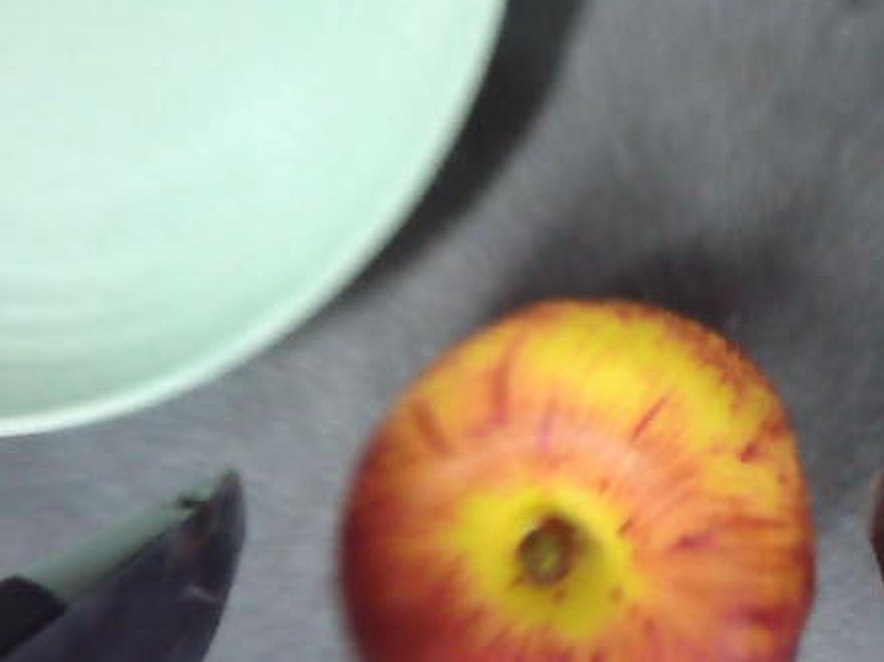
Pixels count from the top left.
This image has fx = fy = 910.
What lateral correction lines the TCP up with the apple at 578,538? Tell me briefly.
0.2 cm to the right.
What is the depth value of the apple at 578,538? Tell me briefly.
Close to 11.8 cm.
